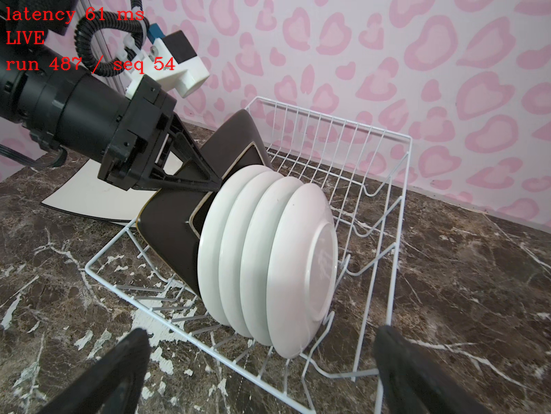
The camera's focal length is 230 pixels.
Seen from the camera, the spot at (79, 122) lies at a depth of 15.8 cm.
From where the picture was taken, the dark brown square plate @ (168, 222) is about 20.7 cm away.
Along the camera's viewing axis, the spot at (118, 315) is 33.0 cm out.
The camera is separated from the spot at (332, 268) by 31.5 cm.
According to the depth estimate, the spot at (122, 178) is 19.3 cm from the camera.
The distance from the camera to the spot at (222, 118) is 64.2 cm.
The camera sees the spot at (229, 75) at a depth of 55.2 cm.
